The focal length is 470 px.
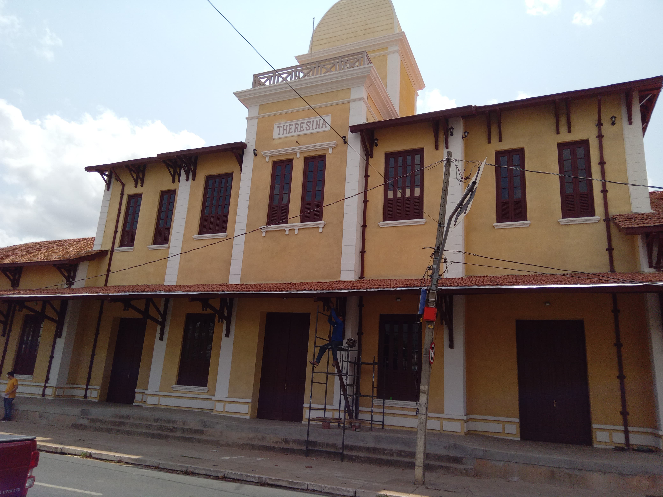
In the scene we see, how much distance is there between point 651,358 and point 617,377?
814 mm

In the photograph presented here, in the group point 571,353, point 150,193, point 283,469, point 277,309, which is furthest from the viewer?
point 150,193

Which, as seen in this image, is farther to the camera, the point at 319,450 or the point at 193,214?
the point at 193,214

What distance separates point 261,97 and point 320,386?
941 centimetres

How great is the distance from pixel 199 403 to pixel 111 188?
30.3 feet

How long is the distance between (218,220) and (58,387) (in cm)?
793

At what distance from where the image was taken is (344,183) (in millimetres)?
13750

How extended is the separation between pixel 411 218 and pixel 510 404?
207 inches

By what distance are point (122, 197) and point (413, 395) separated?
12.9 metres

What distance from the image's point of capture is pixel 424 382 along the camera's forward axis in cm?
849

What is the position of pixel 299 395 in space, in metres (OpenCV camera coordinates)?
(-0.90, 4.16, 13.39)

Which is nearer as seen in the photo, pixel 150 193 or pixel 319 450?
pixel 319 450

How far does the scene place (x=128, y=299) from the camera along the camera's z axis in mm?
14180

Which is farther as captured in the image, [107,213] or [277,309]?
[107,213]

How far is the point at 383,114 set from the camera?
1594cm

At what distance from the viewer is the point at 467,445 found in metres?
9.41

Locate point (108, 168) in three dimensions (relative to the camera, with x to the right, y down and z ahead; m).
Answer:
(-8.56, -3.08, 18.14)

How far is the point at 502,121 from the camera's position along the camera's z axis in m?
12.8

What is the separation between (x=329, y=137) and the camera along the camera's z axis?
47.0 ft

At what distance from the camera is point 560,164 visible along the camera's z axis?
39.5 feet

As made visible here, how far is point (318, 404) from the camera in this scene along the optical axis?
12539 mm

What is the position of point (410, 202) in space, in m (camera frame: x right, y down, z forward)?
(2.20, -1.28, 13.11)

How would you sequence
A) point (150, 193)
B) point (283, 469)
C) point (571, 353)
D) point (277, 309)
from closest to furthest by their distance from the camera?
point (283, 469), point (571, 353), point (277, 309), point (150, 193)
